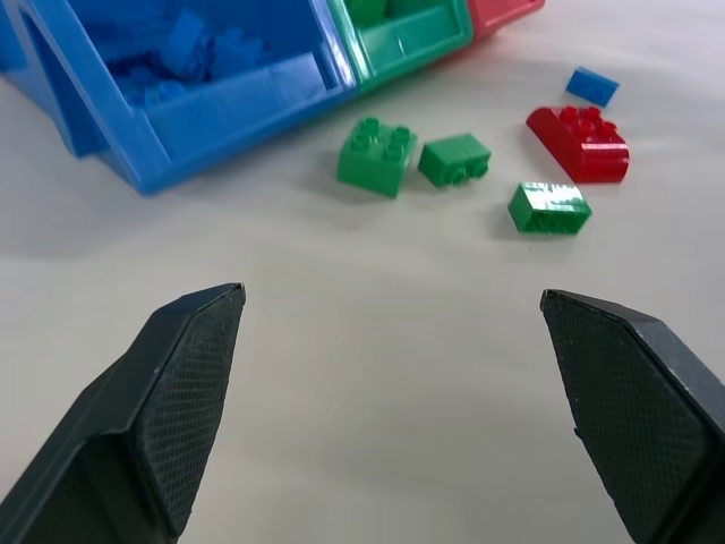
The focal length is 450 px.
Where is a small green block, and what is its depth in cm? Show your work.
Position in the image: (542, 209)
Edge pixels: (509, 207), (590, 210)
Span in pixels = sqrt((590 - 509)^2 + (210 - 207)^2) = 81 px
Real span: about 3.6 cm
Depth = focal length * real span / span in pixels = 450 * 3.6 / 81 = 20.0 cm
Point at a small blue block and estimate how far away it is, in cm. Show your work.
Position in the image: (590, 85)
Edge pixels: (572, 78), (611, 95)
Span in pixels = sqrt((611 - 572)^2 + (95 - 78)^2) = 43 px
Real span: about 2.8 cm
Depth = focal length * real span / span in pixels = 450 * 2.8 / 43 = 29.3 cm
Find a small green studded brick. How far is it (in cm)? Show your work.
Position in the image: (457, 159)
Edge pixels: (419, 170), (490, 151)
Span in pixels = sqrt((490 - 419)^2 + (170 - 151)^2) = 73 px
Real span: about 3.6 cm
Depth = focal length * real span / span in pixels = 450 * 3.6 / 73 = 22.2 cm
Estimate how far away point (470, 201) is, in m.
0.219
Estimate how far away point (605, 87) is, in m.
0.297
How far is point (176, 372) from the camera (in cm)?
6.6
